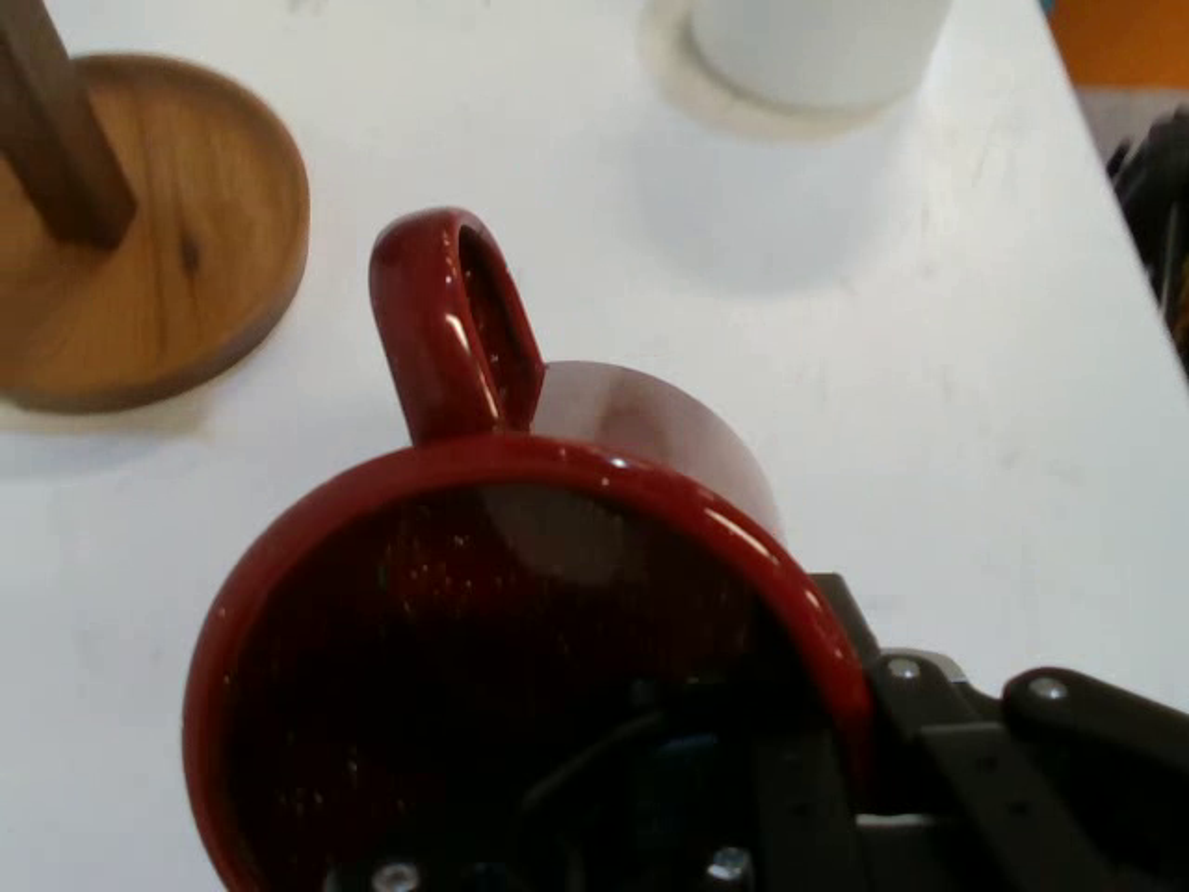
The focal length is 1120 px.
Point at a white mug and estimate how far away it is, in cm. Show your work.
Position in the image: (818, 45)
Edges: (703, 54), (929, 54)
Size in pixels = 929 - 703 = 226 px
Actual size ~ 8.6 cm
Distance from the camera = focal length * actual size / size in pixels = 1120 * 8.6 / 226 = 42.6 cm
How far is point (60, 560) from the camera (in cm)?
34.2
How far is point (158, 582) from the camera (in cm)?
34.0
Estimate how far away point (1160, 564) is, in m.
0.354
